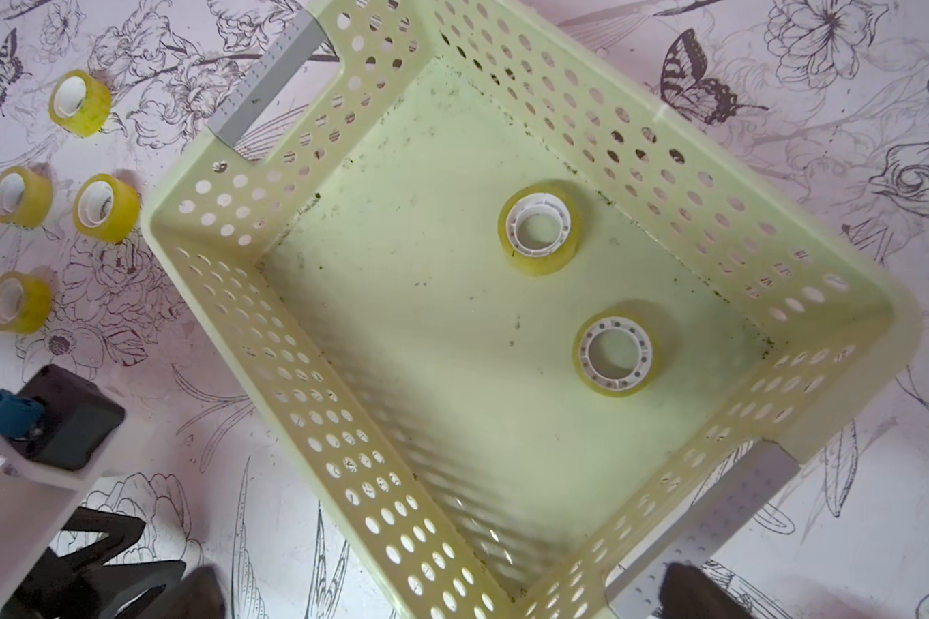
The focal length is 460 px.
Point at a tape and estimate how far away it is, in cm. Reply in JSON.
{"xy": [80, 95], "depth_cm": 40.2}
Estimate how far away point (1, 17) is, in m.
0.47
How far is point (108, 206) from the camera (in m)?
0.38
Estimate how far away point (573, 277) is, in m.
0.27
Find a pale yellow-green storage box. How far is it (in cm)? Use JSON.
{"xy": [494, 482], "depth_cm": 26.2}
